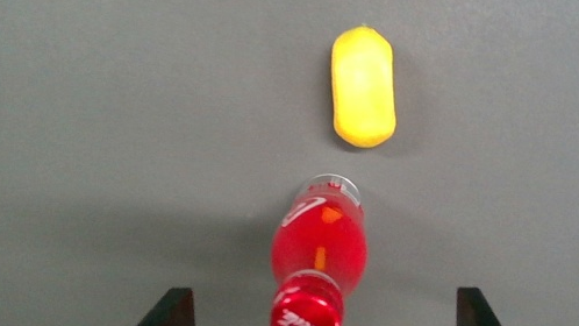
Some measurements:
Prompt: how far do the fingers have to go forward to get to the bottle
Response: 5.0 centimeters

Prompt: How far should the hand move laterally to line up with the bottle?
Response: Left 0.4 centimeters

